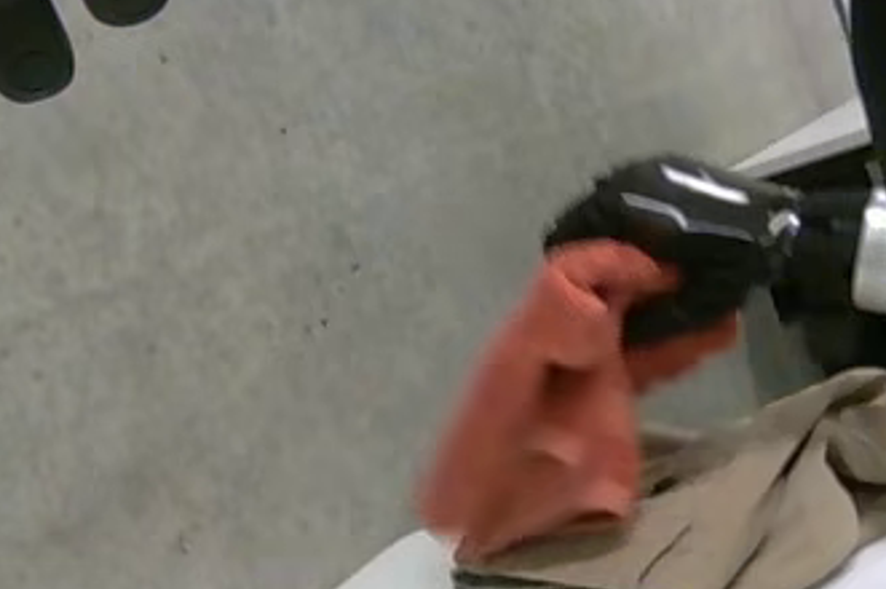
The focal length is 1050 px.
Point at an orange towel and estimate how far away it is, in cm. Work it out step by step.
Pixel: (539, 443)
Endpoints: (483, 556), (657, 267)
Size in the image = √((657 − 483)² + (556 − 267)²) = 337 px
Actual size ≈ 20.2 cm
Depth = focal length × actual size / size in the image = 1050 × 20.2 / 337 = 62.9 cm
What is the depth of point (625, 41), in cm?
155.9
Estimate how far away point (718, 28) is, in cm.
187.3
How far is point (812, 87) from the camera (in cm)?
225.7
